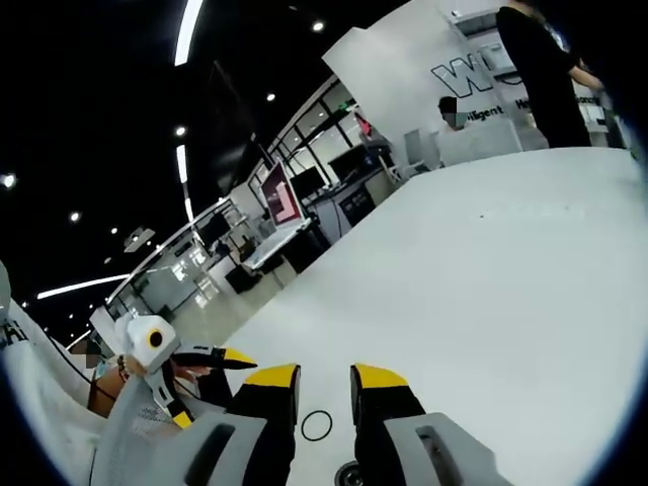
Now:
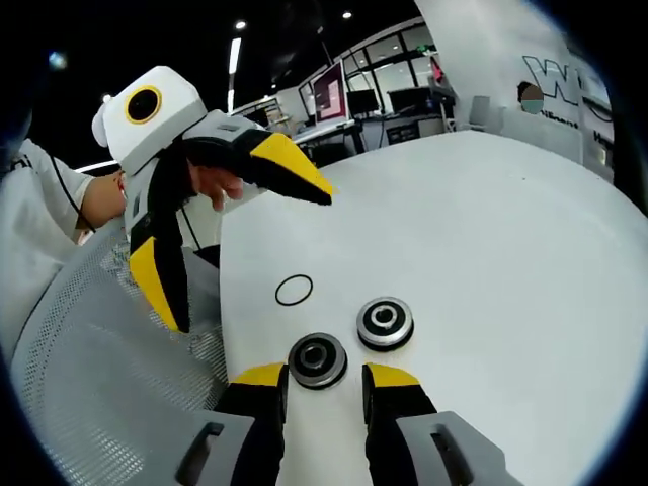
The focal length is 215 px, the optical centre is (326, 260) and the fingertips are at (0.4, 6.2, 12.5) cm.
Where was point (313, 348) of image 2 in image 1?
[352, 474]
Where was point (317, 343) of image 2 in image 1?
[354, 469]
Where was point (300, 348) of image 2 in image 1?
[342, 475]
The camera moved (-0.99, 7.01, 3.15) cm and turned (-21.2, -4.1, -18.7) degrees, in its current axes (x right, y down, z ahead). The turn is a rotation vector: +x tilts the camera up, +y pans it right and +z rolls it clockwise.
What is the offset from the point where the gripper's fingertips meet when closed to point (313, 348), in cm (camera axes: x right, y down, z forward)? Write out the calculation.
Same point in image 1: (352, 474)
Lens distortion: too large to triangulate
Depth ≈ 14.5 cm
Right of the camera ≈ -0.9 cm
Down from the camera ≈ 6.3 cm
Offset = (right, down, depth) - fingertips = (-0.9, 6.3, 14.5) - (0.4, 6.2, 12.5) = (-1.3, 0.1, 2.0) cm
Between the fingers? no
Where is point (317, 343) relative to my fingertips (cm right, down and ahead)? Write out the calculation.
Same point in image 1: (354, 469)
Lens distortion: too large to triangulate
Depth ≈ 14.8 cm
Right of the camera ≈ -0.6 cm
Down from the camera ≈ 6.1 cm
Offset = (right, down, depth) - fingertips = (-0.6, 6.1, 14.8) - (0.4, 6.2, 12.5) = (-1.0, -0.1, 2.3) cm
Between the fingers? no
